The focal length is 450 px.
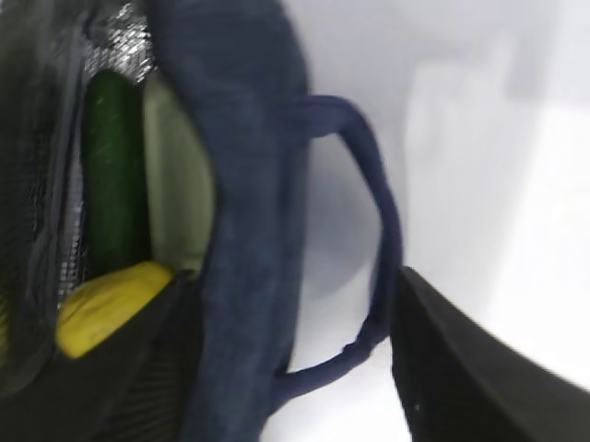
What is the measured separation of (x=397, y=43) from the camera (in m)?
0.271

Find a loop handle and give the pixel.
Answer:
(391, 230)

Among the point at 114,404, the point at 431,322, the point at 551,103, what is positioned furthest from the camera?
the point at 551,103

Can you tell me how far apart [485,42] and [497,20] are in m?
0.013

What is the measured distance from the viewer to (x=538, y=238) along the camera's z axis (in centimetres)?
22.7

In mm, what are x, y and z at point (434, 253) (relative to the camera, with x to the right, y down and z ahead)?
(76, 27, 252)

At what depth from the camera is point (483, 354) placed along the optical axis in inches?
3.09

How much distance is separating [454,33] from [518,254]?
0.413 ft

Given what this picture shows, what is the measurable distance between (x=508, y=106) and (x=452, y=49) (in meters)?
0.046

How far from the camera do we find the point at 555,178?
22.5 cm

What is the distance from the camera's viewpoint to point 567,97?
0.224 meters

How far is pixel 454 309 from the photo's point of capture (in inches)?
3.65

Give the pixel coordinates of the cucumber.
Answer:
[115, 174]

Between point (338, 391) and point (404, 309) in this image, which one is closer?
point (404, 309)

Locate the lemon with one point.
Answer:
(109,306)

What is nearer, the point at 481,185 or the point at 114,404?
the point at 114,404

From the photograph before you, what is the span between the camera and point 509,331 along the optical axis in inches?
9.11

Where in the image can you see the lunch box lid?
(256,193)

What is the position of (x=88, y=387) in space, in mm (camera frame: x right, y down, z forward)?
(-31, 27, 69)

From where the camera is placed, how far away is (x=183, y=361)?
102mm

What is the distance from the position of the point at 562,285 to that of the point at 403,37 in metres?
0.161
